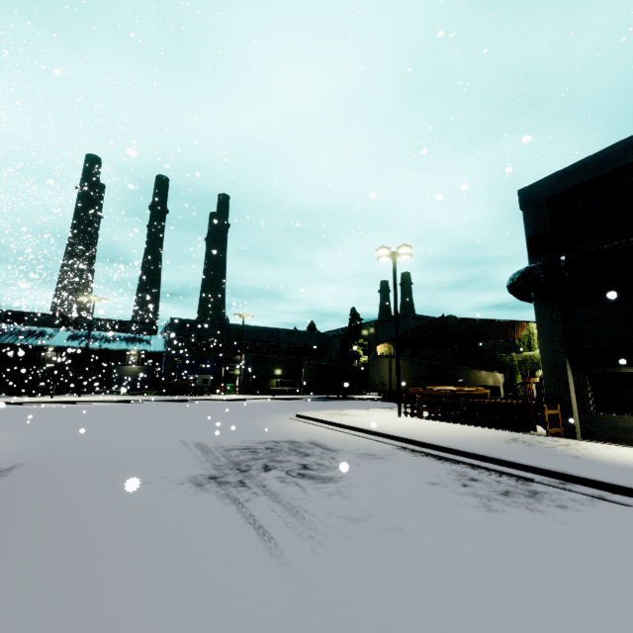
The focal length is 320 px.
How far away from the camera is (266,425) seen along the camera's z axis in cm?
1561

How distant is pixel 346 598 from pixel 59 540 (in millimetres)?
3998

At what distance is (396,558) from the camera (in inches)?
159

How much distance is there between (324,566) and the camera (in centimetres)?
384

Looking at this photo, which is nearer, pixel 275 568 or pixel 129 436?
pixel 275 568

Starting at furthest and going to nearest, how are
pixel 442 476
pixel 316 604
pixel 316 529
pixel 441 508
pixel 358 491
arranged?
pixel 442 476 > pixel 358 491 > pixel 441 508 > pixel 316 529 > pixel 316 604

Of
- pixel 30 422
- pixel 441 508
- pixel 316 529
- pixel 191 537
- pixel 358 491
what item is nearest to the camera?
pixel 191 537

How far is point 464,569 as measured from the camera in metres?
3.83

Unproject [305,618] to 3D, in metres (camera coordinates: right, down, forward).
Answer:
(-0.11, 2.85, 2.98)

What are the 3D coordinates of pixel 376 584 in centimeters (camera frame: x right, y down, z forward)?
(67, 299, 354)

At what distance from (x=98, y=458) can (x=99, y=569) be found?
20.7 feet

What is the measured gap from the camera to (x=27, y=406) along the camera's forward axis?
2327 cm

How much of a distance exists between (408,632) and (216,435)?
11.1m

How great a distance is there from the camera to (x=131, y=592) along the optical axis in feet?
10.8

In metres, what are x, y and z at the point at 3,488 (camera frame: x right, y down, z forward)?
(-6.32, 3.47, 6.39)

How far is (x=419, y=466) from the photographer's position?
852 centimetres

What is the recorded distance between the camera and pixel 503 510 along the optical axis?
560 centimetres

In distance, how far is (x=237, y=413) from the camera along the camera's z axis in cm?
2073

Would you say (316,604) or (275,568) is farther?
(275,568)

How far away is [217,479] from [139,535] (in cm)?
271

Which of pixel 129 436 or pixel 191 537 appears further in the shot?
pixel 129 436

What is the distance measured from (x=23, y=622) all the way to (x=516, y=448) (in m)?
11.2

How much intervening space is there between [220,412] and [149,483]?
14941 mm
